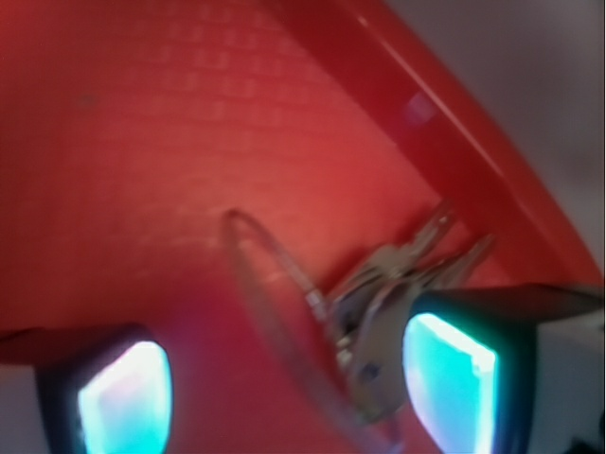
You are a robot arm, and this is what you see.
Range to point (161, 94)?
Answer: 8.3 cm
I want to know how far the silver keys located at (402, 285) is from the camera.
Answer: 7.7 cm
dist the silver keys located at (402, 285) to point (472, 18)?
Answer: 7.2 cm
How far back from the lens is point (472, 18)?
Answer: 7.5 cm
What distance separates point (125, 78) from point (273, 323)?
Answer: 7.7 cm
What distance separates point (103, 43) from the camera?
Answer: 8.2 cm
Would you say point (273, 323) sits under 6 cm away from the camera? Answer yes or no.
Answer: no
How long would a straight line from point (25, 18) to point (538, 93) be?
Answer: 14.5 cm
